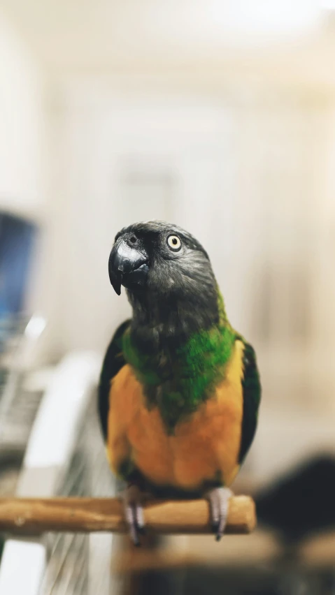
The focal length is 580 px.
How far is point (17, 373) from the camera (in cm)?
37.1
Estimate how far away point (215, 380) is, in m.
0.28
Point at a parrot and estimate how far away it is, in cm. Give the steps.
Location: (173, 377)
Edges: (162, 223), (218, 539)
Size in the image = √((218 − 162)² + (539 − 223)²) = 321 px
Actual size ≈ 15.5 cm
Depth = focal length × actual size ÷ size in the image = 580 × 15.5 ÷ 321 = 28.0 cm
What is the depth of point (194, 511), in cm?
27.8
